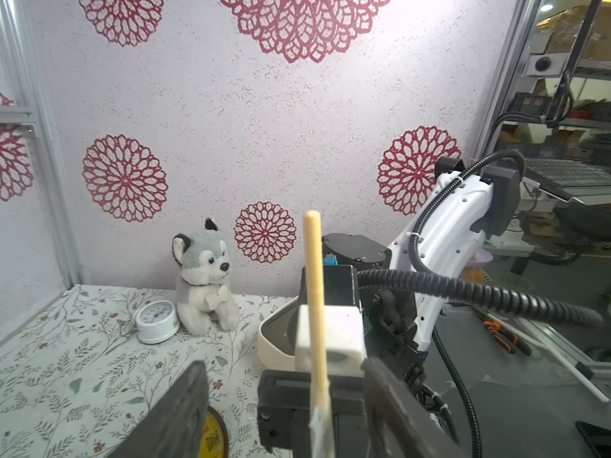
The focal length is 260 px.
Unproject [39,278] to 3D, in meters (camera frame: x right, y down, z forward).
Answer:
(-0.645, 0.111, 0.587)

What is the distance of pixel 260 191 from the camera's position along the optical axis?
0.654 metres

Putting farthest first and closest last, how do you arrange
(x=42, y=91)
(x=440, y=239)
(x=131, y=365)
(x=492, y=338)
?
(x=492, y=338)
(x=42, y=91)
(x=131, y=365)
(x=440, y=239)

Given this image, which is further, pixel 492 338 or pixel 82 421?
pixel 492 338

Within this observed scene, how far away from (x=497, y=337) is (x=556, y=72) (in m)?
0.561

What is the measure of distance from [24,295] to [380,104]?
0.913 meters

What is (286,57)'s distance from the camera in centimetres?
55.4

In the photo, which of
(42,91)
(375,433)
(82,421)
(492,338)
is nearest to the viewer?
(375,433)

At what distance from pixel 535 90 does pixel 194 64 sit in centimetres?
74.9

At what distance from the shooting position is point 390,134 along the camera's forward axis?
622mm

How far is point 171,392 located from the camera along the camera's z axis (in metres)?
0.074

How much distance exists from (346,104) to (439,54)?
0.216m

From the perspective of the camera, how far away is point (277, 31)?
1.763 feet

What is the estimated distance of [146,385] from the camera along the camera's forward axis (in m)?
0.459

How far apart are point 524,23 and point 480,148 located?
0.762 feet

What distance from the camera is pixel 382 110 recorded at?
1.975ft

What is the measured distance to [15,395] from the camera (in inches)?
16.22

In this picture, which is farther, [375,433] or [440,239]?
[440,239]

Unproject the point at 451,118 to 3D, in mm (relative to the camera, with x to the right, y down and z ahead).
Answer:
(341, -244, 617)

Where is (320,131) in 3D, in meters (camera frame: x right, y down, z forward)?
(0.033, -0.217, 0.610)

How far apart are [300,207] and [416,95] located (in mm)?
362

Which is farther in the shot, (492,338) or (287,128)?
(492,338)

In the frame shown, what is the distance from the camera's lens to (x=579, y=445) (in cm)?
46.8
